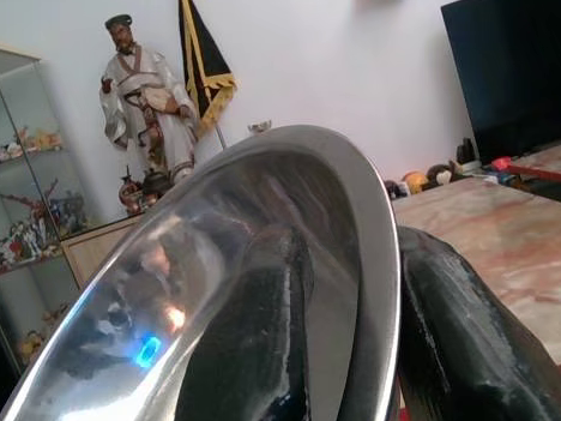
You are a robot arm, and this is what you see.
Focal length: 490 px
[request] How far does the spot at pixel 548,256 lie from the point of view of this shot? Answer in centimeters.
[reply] 65.5 centimeters from the camera.
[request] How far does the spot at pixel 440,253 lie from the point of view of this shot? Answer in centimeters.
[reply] 7.9 centimeters from the camera.
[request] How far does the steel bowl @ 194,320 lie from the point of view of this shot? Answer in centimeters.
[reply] 19.8 centimeters from the camera.
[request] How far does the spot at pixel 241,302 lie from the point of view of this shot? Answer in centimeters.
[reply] 7.1 centimeters from the camera.
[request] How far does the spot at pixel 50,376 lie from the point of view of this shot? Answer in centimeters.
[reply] 18.5 centimeters from the camera.
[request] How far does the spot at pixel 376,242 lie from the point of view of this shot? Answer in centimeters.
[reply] 8.4 centimeters from the camera.
